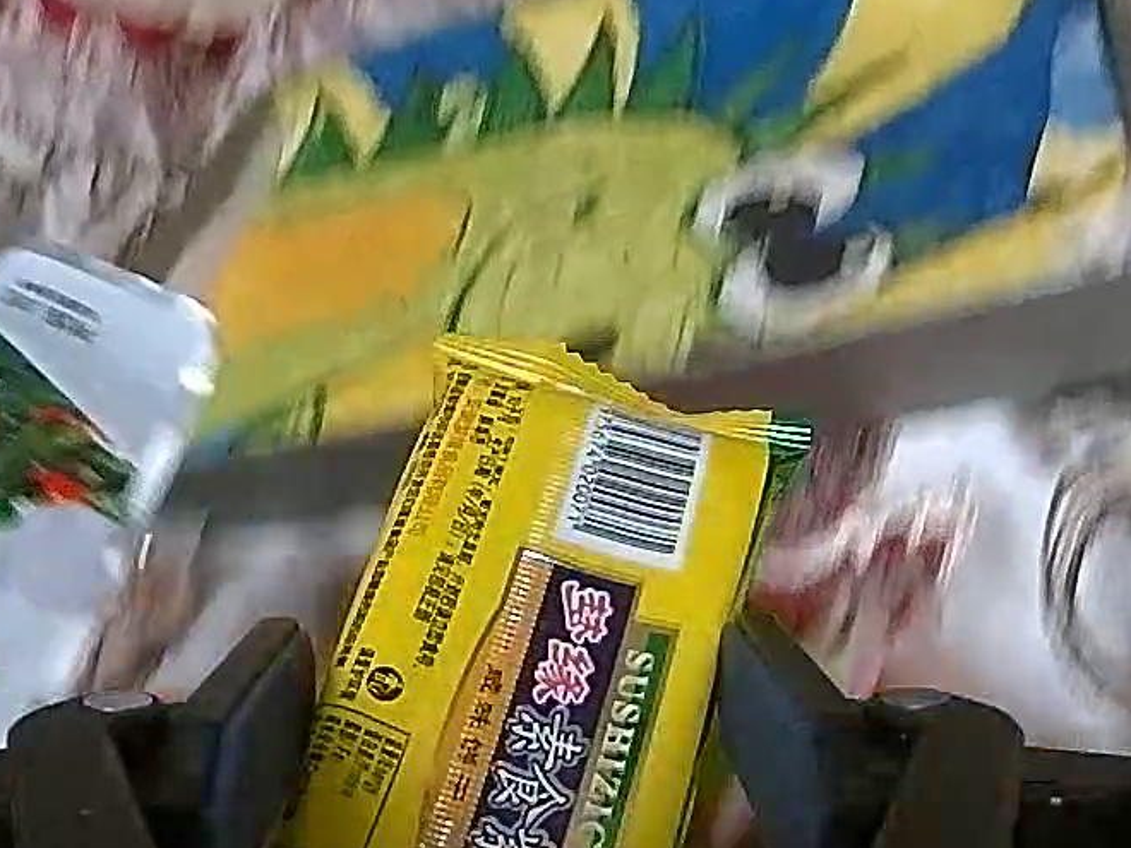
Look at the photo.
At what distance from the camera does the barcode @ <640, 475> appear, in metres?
0.151 metres

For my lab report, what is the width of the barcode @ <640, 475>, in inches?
0.6 inches

